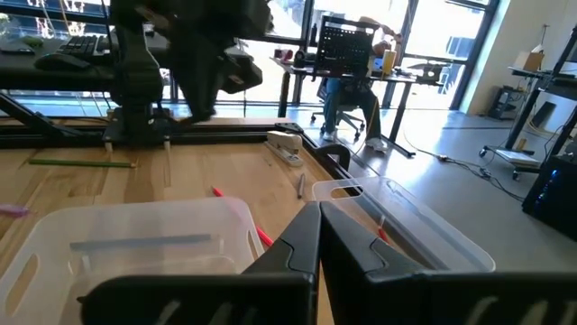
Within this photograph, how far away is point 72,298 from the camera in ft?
0.942

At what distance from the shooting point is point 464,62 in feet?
15.946

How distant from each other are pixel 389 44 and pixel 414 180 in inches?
52.82

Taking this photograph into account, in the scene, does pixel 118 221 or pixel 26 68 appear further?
pixel 26 68

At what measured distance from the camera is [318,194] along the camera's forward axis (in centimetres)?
40.6

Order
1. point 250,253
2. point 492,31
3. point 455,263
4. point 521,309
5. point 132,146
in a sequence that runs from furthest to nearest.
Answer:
point 492,31
point 132,146
point 455,263
point 250,253
point 521,309

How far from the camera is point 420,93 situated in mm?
4864

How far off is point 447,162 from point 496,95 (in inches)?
115.18

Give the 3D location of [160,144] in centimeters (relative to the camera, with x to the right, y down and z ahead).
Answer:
(-28.4, -4.0, 61.7)

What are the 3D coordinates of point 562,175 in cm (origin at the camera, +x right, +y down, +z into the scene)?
(204.2, 8.9, 221.4)

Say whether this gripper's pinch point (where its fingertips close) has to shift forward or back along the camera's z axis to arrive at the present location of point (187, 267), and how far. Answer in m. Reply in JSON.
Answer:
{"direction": "forward", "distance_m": 0.234}

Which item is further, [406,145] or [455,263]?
[406,145]

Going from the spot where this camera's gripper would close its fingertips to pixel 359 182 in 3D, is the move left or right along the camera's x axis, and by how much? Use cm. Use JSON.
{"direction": "right", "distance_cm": 9.3}

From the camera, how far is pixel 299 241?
0.238 ft

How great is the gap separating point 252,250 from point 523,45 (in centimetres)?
617.6

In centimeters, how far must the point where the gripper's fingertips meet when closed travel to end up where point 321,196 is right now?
30.3

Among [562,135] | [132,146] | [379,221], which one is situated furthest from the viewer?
[562,135]

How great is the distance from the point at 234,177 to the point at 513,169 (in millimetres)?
3659

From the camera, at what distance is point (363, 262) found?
0.206 ft

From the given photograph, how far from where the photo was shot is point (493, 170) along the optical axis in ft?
10.201

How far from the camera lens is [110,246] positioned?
344mm

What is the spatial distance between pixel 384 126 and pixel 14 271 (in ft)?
12.652

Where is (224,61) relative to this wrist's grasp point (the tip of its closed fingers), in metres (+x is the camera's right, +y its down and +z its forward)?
(-0.087, -0.131, 0.214)

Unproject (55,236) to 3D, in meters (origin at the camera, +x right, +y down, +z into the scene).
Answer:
(-0.233, 0.070, 0.282)

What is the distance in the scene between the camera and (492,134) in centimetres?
427.4

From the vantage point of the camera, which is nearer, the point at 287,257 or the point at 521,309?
the point at 521,309

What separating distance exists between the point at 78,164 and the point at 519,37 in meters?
6.118
